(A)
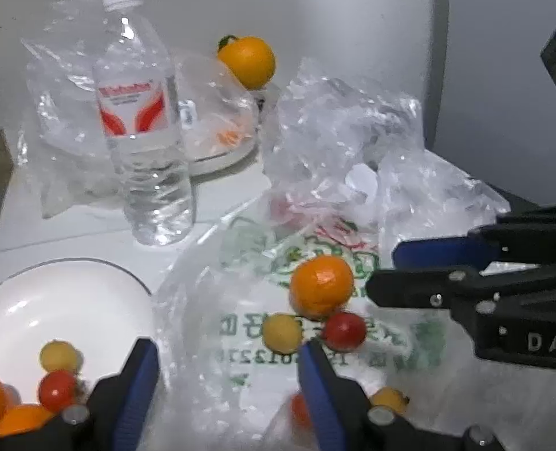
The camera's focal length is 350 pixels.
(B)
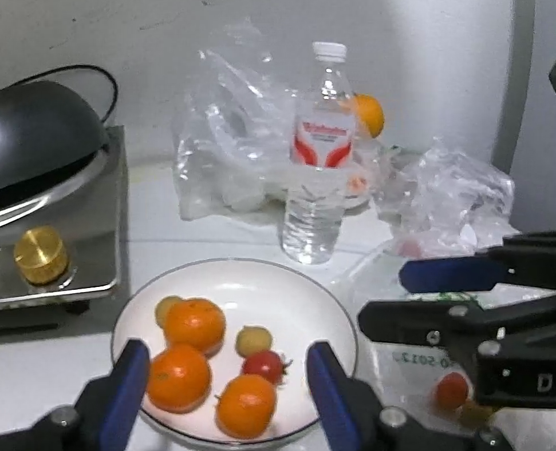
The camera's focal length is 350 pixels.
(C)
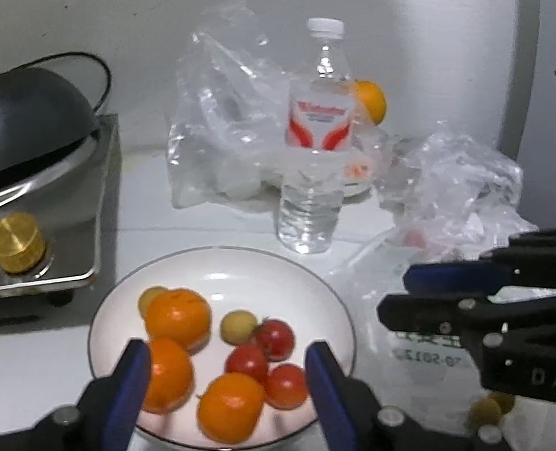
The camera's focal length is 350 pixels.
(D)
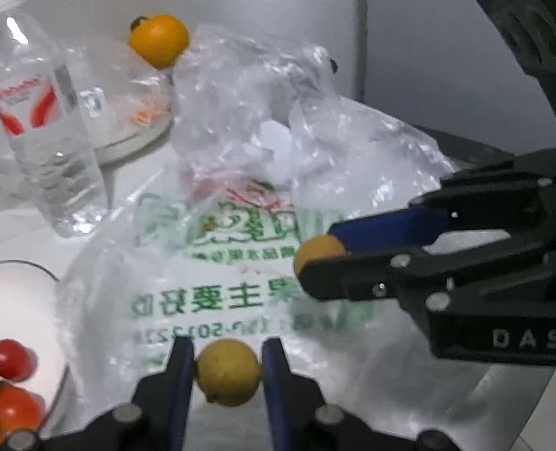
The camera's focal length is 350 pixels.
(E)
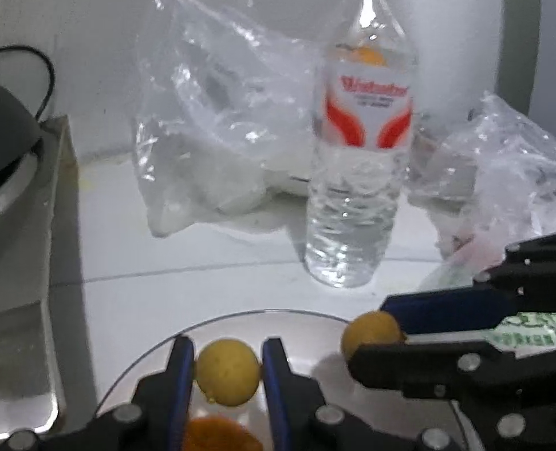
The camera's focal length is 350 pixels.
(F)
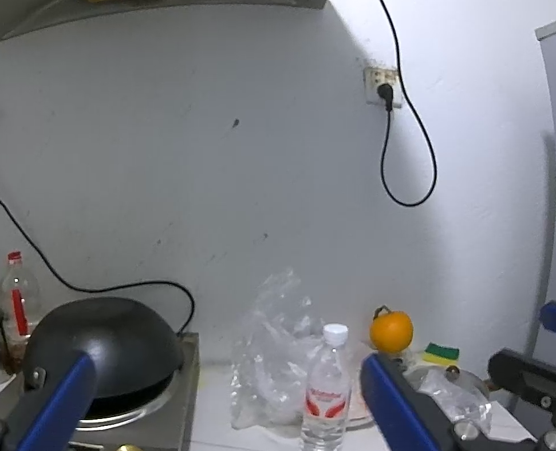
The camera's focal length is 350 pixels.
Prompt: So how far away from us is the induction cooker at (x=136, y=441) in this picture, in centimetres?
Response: 36.6 cm

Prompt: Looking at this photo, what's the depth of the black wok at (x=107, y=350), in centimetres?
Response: 46.5 cm

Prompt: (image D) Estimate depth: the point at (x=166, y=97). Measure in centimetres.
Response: 37.7 cm

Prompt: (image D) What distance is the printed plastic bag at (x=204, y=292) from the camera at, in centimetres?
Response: 23.1 cm

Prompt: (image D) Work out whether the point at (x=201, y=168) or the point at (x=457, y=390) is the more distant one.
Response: the point at (x=201, y=168)

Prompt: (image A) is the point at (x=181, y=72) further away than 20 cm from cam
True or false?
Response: true

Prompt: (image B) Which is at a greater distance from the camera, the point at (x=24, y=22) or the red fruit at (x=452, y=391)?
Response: the point at (x=24, y=22)

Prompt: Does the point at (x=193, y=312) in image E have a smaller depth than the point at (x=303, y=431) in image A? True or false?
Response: false

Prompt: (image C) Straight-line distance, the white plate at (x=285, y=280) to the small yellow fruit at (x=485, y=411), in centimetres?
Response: 18.5 cm

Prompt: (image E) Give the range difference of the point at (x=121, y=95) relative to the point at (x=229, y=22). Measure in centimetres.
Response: 22.2 cm

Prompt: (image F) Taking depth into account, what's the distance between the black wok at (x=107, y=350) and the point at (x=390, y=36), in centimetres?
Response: 88.9 cm

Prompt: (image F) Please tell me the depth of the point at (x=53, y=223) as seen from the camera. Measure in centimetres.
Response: 68.8 cm

